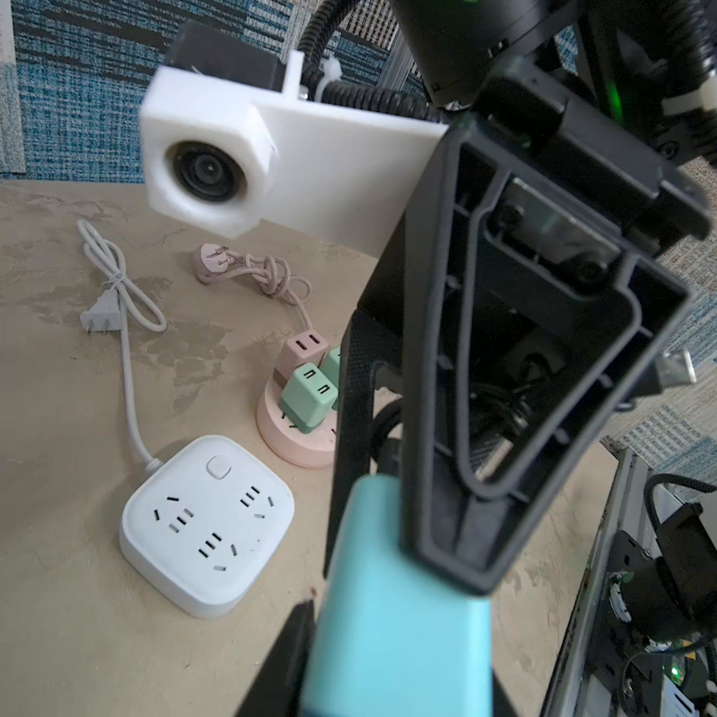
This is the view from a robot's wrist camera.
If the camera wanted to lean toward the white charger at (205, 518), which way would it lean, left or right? left
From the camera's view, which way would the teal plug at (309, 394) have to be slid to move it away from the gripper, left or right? left
